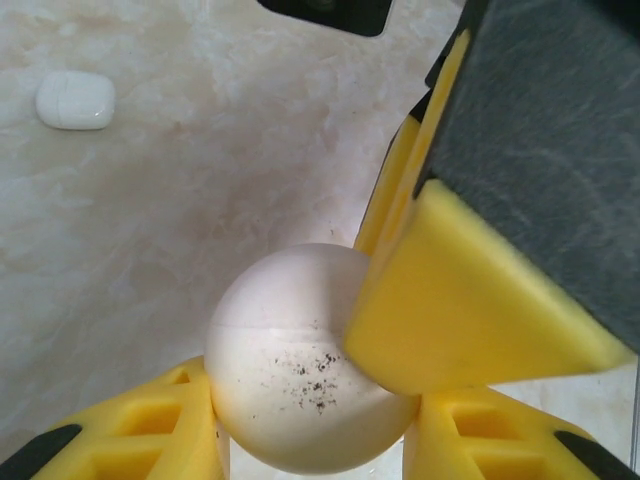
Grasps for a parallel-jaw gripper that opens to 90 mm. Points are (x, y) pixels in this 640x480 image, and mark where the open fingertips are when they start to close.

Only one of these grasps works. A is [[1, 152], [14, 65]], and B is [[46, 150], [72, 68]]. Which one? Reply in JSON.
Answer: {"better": "B", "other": "misses"}

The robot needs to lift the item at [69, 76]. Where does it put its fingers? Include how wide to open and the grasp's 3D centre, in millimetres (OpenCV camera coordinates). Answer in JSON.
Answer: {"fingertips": [[21, 104], [133, 111]], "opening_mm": 68, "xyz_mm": [-160, -92, 266]}

